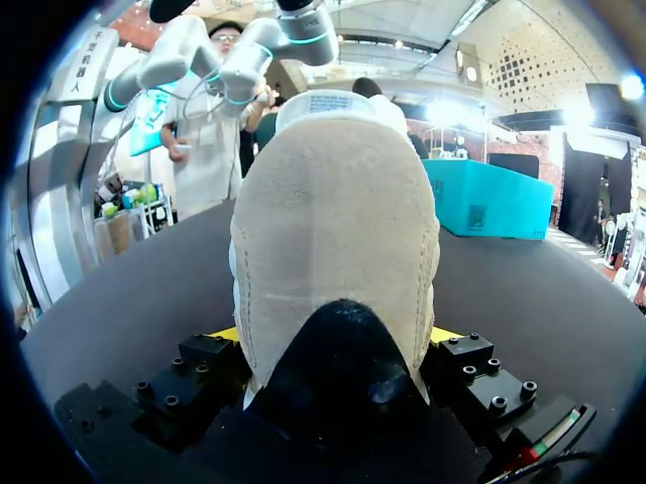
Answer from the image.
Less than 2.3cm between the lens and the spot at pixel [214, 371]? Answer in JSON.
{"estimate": false}
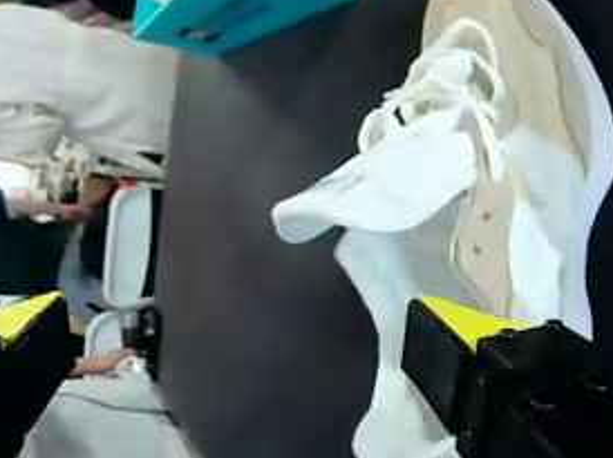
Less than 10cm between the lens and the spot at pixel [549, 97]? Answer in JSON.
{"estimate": false}
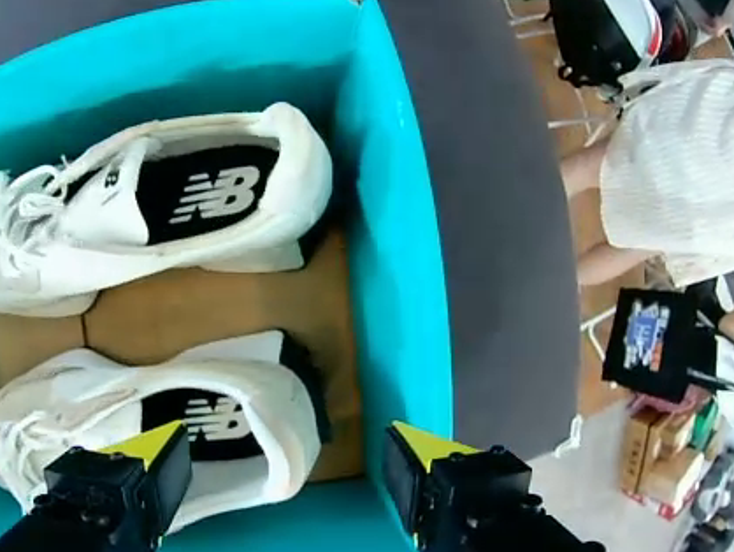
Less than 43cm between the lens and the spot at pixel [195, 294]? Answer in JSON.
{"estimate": true}
